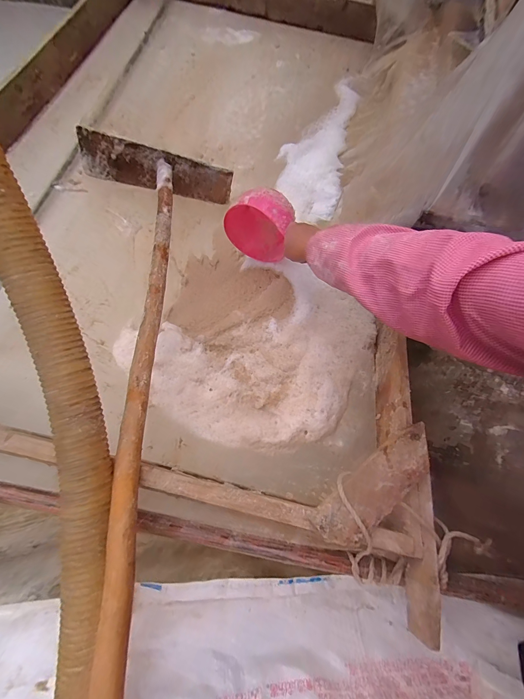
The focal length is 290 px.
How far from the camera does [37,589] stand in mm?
461

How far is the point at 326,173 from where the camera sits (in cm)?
82.7

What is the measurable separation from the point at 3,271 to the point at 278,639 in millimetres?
575

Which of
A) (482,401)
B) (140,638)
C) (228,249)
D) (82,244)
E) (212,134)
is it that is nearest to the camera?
(140,638)

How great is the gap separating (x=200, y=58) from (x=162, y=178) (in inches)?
24.22

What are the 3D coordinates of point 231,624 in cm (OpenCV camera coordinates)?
(-4.4, 38.9, 41.3)

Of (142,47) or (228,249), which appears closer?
(228,249)

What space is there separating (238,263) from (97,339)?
37.4cm

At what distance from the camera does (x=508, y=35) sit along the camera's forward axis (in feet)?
1.123

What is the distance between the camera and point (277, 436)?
1.609 ft

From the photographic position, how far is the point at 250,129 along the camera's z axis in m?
0.887

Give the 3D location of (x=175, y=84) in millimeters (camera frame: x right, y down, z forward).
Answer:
(-265, -814, 898)

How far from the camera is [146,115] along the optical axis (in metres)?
0.824

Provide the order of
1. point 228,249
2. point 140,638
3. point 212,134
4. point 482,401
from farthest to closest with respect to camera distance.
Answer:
point 212,134 → point 228,249 → point 482,401 → point 140,638

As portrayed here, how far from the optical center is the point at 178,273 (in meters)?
0.688

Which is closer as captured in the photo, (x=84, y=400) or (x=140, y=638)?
(x=84, y=400)

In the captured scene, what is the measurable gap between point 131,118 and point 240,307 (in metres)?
0.646

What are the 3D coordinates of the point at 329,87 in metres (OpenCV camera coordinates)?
(0.212, -0.824, 0.918)

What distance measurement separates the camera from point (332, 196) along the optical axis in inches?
31.60

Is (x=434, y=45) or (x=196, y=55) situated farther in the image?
(x=196, y=55)

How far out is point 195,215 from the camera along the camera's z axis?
77.3cm

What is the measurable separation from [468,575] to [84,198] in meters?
1.012

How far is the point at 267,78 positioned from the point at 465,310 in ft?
3.460
